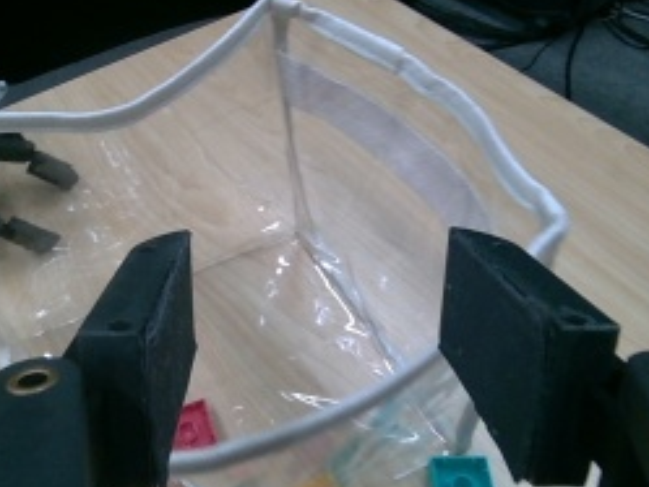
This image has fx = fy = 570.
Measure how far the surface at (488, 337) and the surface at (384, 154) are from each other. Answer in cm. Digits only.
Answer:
22.2
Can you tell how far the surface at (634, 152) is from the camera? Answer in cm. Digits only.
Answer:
51.8
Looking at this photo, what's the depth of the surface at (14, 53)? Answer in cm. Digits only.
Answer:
129.8
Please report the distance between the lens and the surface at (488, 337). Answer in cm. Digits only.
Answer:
8.7
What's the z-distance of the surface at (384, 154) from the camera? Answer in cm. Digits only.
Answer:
30.0
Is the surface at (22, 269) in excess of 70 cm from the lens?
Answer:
Nope.
